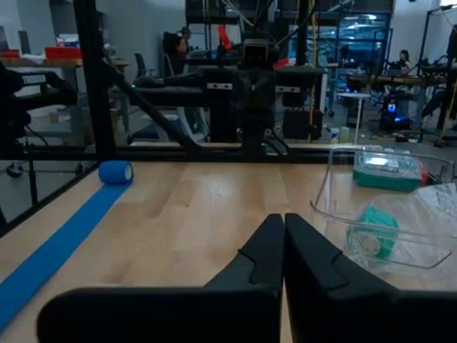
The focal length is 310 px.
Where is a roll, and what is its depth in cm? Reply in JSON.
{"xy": [116, 174], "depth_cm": 60.3}
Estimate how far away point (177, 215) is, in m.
0.50
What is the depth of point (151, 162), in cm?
74.9
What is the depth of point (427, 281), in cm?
34.8
